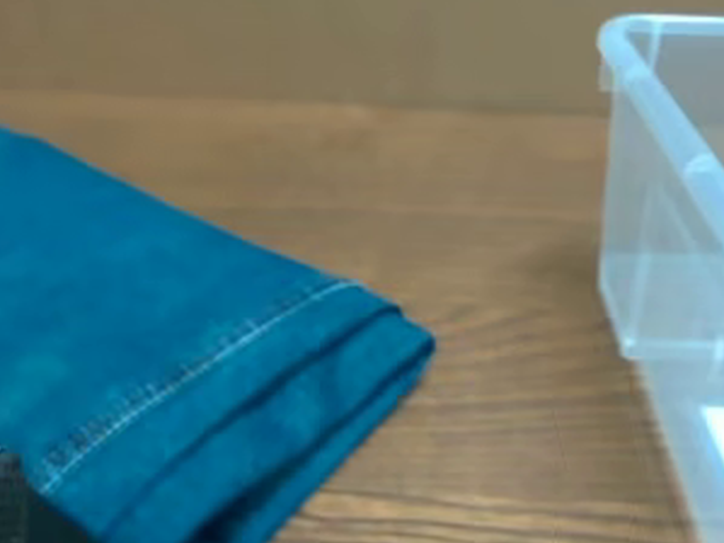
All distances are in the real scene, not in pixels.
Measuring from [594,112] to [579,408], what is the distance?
0.329 metres

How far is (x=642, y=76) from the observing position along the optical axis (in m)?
0.302

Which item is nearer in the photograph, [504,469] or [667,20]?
[504,469]

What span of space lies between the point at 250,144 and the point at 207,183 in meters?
0.062

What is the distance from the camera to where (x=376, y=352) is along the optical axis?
13.05 inches

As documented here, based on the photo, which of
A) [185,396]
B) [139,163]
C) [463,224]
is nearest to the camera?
[185,396]

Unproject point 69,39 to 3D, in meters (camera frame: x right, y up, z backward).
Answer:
(-0.228, 0.181, -0.613)

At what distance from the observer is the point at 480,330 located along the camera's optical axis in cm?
38.7

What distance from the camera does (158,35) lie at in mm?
602

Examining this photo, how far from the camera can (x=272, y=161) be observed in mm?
536

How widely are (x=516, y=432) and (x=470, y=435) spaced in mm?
19

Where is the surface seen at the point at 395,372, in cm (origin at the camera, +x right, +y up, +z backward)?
(1.5, -4.2, -33.4)

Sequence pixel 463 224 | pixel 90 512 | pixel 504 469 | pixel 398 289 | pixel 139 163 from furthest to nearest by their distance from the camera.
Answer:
pixel 139 163 > pixel 463 224 > pixel 398 289 > pixel 504 469 > pixel 90 512

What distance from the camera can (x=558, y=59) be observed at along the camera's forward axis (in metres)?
0.582

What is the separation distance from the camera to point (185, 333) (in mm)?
310

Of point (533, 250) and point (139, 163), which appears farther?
point (139, 163)

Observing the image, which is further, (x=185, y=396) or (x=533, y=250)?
(x=533, y=250)

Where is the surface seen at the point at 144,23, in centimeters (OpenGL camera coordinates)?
(-16.7, 19.1, -59.9)

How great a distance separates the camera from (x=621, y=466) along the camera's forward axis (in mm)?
315

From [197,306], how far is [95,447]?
0.075 meters

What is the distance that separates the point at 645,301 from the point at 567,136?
262mm

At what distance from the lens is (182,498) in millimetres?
258

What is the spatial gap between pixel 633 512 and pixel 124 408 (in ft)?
0.620
